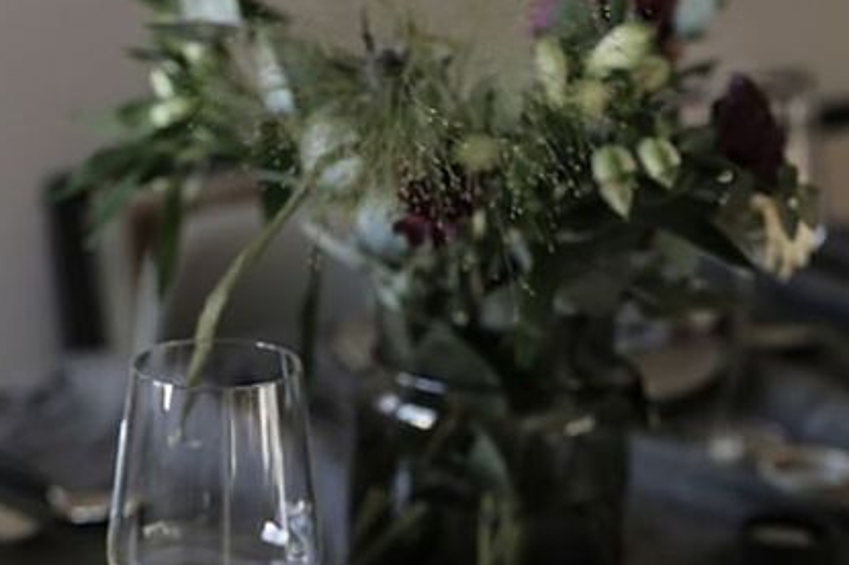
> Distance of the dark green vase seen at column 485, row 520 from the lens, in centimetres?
It's 147 centimetres away.
